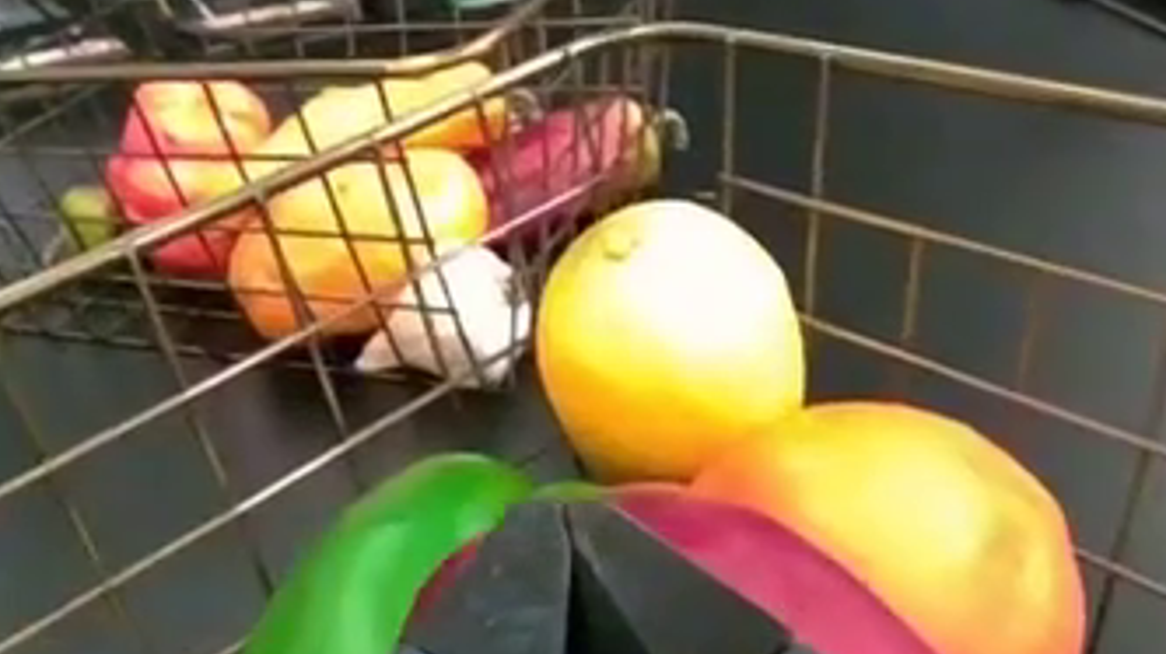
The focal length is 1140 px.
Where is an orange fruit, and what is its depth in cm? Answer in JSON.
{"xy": [670, 344], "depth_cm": 24.3}
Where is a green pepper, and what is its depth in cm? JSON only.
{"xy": [320, 648], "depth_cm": 18.9}
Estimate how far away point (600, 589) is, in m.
0.09
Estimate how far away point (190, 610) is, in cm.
30.8
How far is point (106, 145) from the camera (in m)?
0.65
